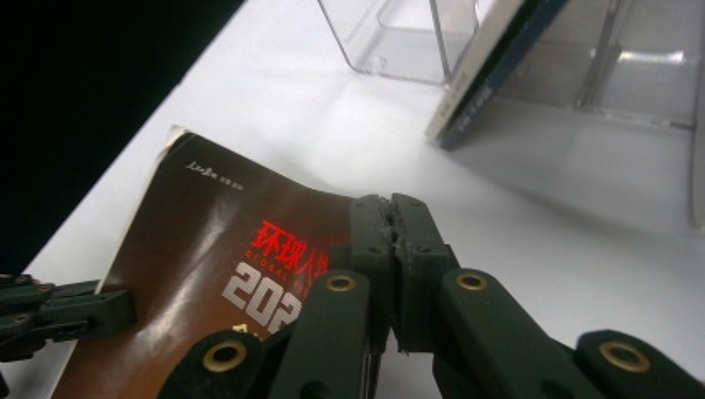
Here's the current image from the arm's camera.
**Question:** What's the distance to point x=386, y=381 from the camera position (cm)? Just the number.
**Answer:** 17

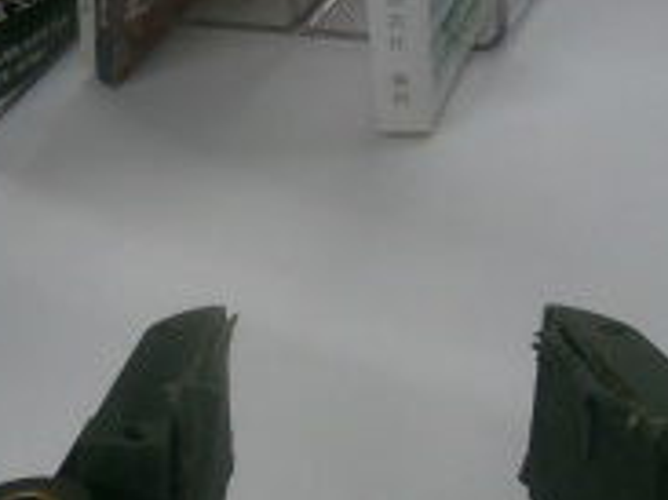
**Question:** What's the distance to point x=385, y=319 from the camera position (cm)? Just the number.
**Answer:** 20

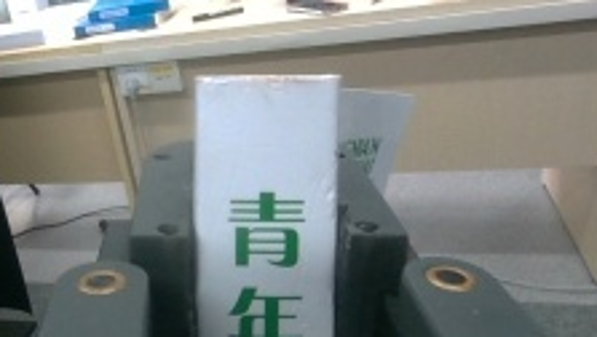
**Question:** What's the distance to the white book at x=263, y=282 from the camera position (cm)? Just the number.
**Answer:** 9

